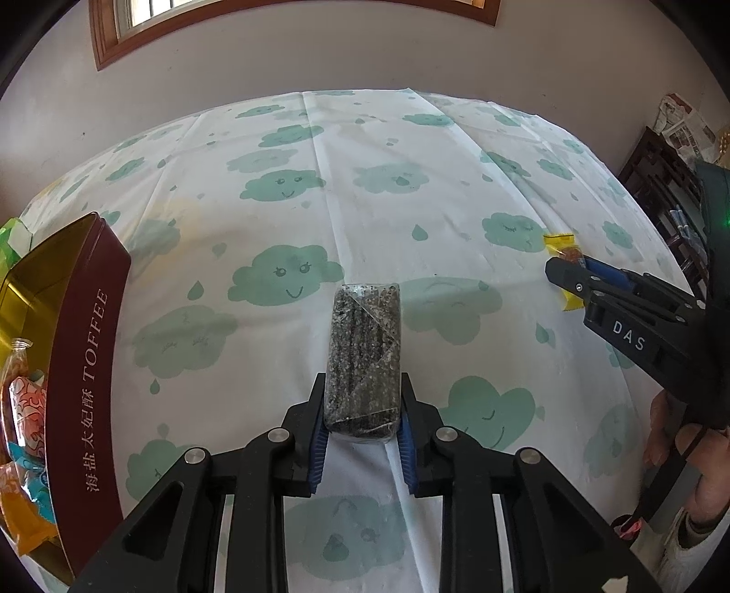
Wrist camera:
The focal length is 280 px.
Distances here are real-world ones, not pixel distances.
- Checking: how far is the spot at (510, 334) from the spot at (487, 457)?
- 10.1 centimetres.
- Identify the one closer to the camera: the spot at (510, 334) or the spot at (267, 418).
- The spot at (267, 418).
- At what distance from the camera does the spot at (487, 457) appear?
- 6.8 centimetres.
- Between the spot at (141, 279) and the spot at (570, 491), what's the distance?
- 24.4 centimetres.
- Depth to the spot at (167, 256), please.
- 16.4 centimetres.
